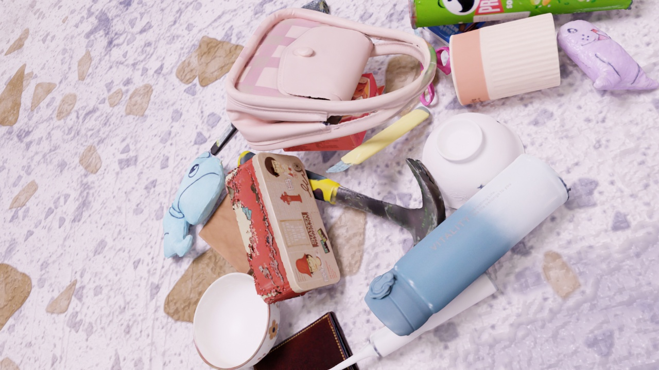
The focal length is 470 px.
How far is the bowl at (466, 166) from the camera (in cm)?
52.4
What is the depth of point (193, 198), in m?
0.677
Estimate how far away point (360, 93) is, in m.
0.601
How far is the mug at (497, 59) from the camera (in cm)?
54.2
